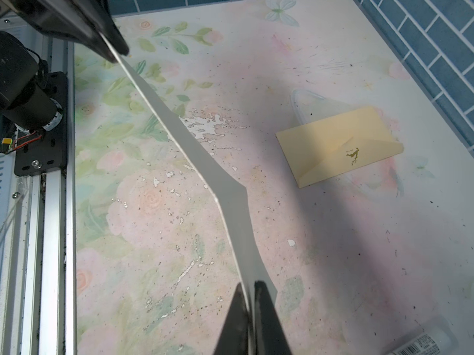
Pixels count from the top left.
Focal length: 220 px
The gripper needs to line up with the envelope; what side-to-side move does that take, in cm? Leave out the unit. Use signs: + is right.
17.2
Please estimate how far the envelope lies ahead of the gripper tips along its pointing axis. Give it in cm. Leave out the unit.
33.5
